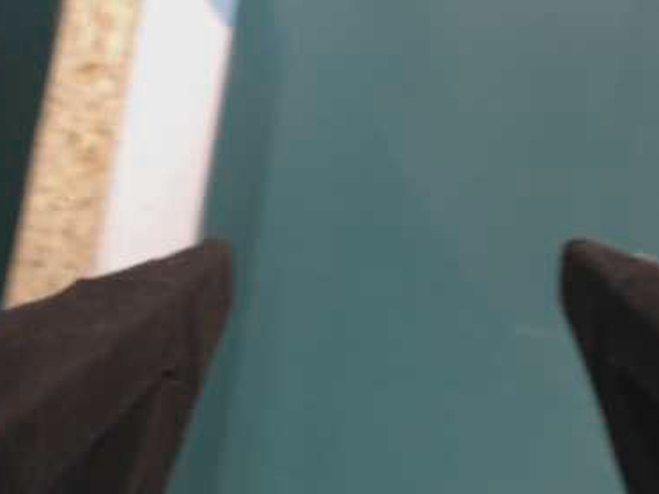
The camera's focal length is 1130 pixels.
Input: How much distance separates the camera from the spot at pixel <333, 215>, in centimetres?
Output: 25
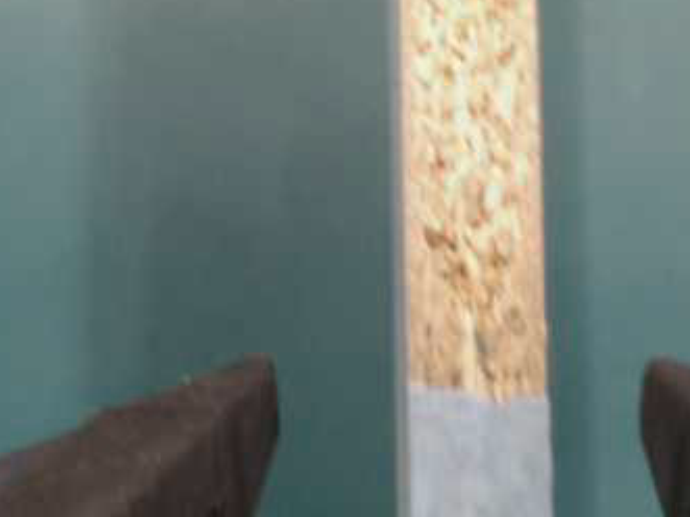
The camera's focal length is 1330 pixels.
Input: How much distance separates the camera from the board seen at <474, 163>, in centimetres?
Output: 15
